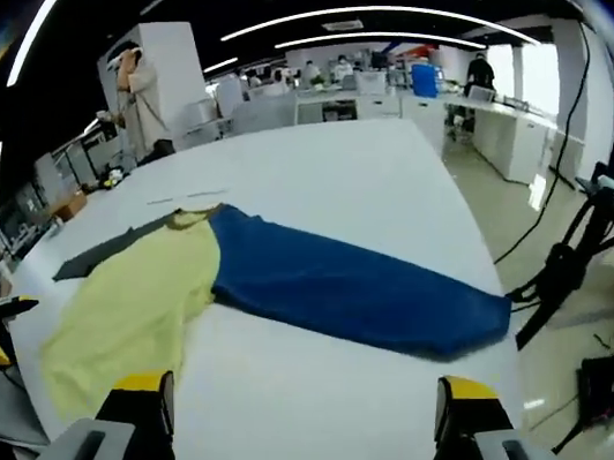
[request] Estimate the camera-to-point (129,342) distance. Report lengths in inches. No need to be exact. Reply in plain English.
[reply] The depth is 8 inches.
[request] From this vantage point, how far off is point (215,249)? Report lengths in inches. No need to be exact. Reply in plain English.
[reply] Approximately 13 inches.
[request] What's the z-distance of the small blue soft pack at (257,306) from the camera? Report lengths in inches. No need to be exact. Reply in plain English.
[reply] I'd need a view that shows the small blue soft pack, and this one doesn't.
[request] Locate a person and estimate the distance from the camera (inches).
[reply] (143,95), 45 inches
